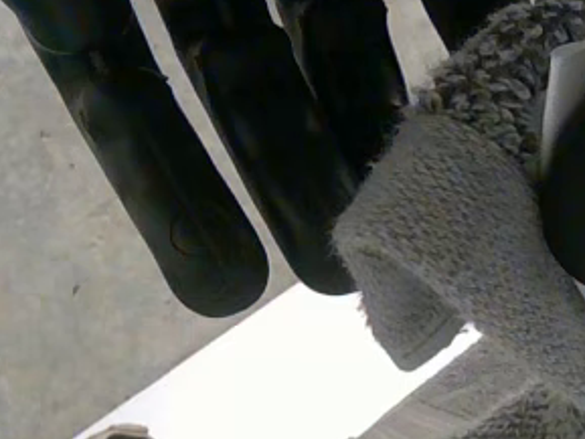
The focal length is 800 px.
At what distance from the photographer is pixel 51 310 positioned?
666mm

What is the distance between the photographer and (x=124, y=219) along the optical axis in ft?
2.218

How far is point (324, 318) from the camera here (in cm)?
59.3

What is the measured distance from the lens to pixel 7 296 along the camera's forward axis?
0.656 metres

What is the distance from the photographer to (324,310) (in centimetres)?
60.8

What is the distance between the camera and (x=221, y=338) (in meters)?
0.692

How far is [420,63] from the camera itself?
0.739 metres

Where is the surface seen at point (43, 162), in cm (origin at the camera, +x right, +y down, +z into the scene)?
(-18.7, -4.1, 65.7)

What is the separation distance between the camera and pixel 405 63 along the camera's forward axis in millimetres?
737

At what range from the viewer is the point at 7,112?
25.48 inches
